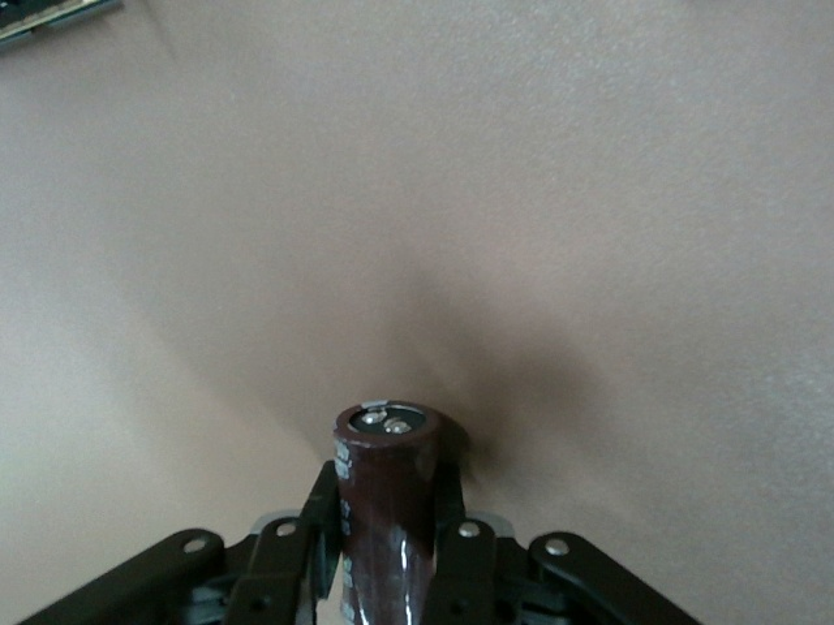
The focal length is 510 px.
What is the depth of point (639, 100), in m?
0.118
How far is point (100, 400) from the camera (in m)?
0.208
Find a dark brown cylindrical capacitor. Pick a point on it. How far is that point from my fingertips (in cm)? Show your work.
Where the fingertips would meet: at (389, 508), depth ≈ 16.4 cm
Dark brown cylindrical capacitor: at (386, 439), depth ≈ 13.0 cm
Forward = object depth − fingertip depth = 13.0 − 16.4 = -3.4 cm
Right of the fingertips ≈ 0.1 cm
Down from the fingertips ≈ -3.1 cm
Straight-line distance = √(forward² + right² + down²) = √((-3.4)² + 0.1² + (-3.1)²) = 4.6 cm
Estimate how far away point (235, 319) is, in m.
0.174
